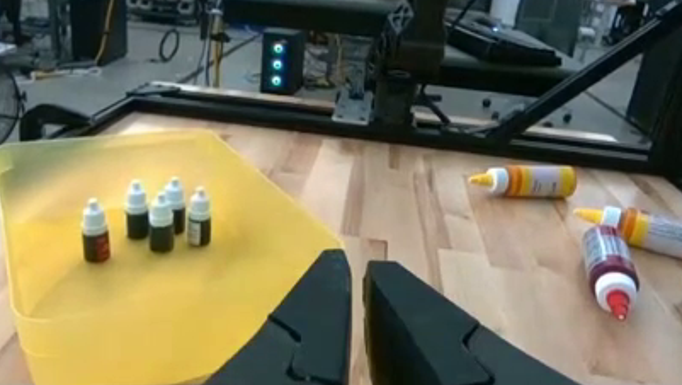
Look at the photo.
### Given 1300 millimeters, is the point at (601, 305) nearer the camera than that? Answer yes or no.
Yes

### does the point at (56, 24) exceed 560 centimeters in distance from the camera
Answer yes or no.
No

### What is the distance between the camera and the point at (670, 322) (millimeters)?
I'd say 516 millimeters.

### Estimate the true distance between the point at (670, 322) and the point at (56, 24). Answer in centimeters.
Straight line: 424.5 centimeters.

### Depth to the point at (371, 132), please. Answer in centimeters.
92.8 centimeters, roughly.

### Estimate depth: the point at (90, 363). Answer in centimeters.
30.4 centimeters from the camera.

